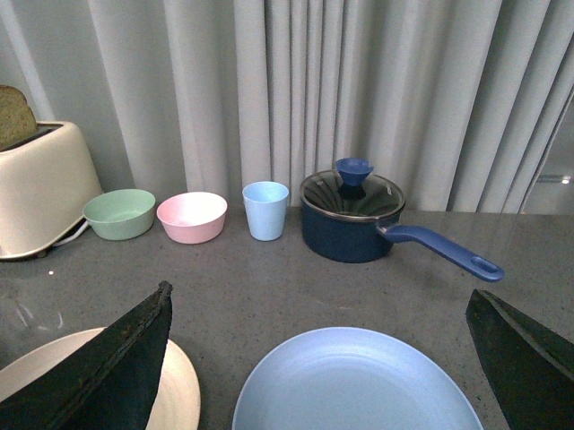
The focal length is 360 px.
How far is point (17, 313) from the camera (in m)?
0.454
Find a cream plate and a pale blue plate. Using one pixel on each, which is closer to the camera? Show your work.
Cream plate: pixel (181, 395), depth: about 33.6 cm
Pale blue plate: pixel (358, 380), depth: about 37.3 cm
Depths: 33.6 < 37.3
Closer to the camera: cream plate
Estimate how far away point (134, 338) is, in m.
0.078
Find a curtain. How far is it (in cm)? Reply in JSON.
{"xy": [270, 89], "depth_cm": 57.8}
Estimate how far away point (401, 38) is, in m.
0.536
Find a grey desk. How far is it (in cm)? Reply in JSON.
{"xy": [270, 279], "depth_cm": 51.8}
